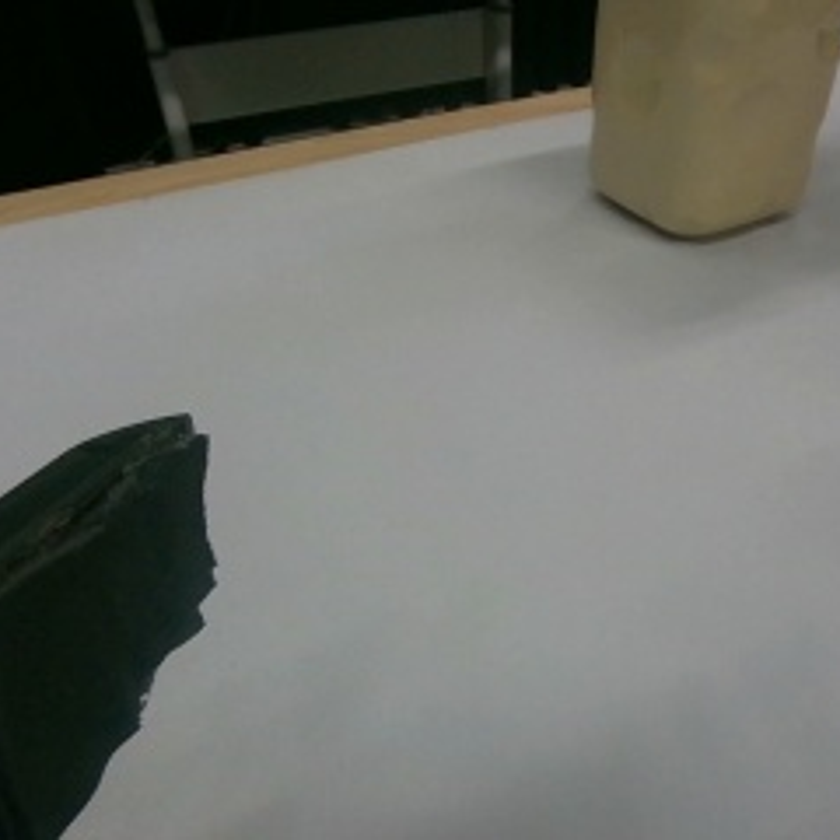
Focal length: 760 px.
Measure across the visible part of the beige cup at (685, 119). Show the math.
True size: about 9.5 cm
Opposite edges: (596, 119), (820, 119)
Size in the image = 820 - 596 = 224 px
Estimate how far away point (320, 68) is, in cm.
163.1
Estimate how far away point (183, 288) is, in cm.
30.7
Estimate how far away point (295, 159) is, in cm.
46.4
